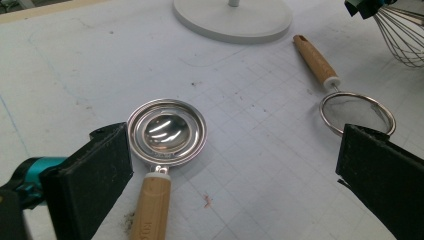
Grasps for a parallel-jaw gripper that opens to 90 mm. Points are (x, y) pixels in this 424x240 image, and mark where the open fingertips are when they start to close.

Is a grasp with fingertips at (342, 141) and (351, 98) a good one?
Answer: Yes

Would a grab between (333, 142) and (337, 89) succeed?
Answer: No

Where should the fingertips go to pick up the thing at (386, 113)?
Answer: [[315, 95], [389, 146]]

